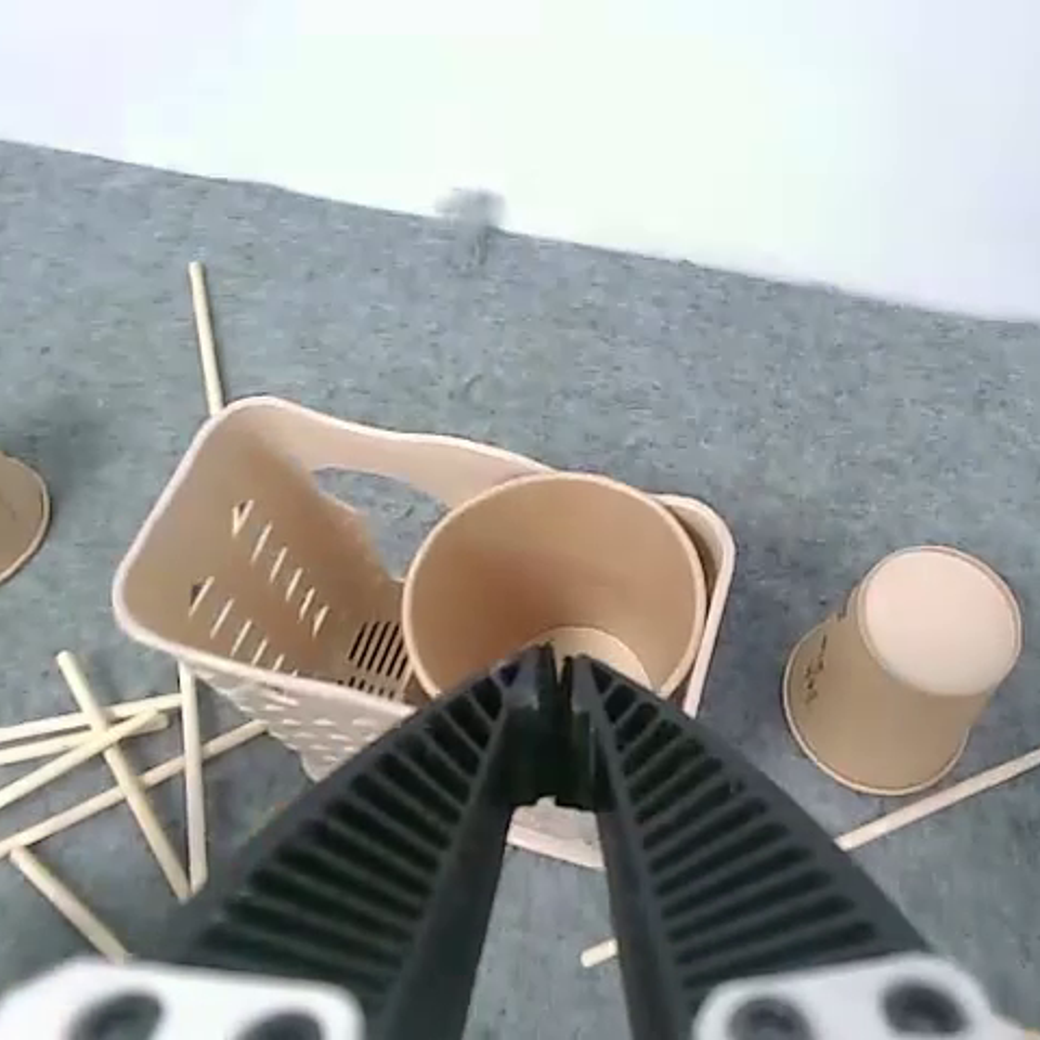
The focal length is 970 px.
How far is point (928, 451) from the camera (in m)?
0.448
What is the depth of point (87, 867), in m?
0.359
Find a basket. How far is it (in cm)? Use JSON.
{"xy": [254, 579], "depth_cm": 29.6}
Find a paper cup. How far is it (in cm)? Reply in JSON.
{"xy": [891, 681], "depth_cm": 31.3}
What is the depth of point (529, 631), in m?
0.306
